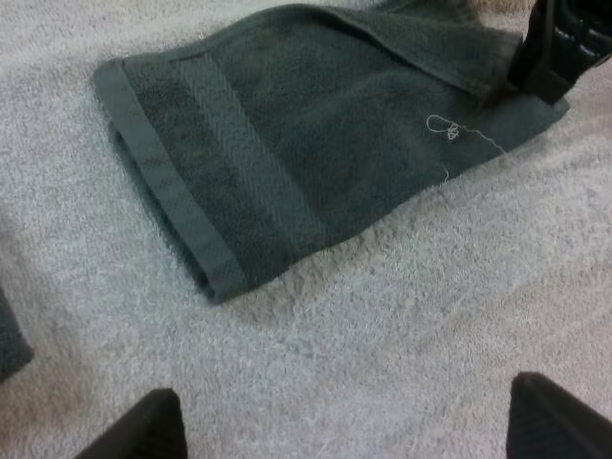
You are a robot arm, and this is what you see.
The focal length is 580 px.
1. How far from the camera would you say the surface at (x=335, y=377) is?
12.4 in
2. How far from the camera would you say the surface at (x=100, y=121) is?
12.8 in
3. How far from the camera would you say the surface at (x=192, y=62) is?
14.0 in
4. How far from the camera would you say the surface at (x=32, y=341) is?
11.0 in
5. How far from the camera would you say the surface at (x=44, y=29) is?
13.2 in
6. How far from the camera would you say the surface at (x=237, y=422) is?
11.6 in
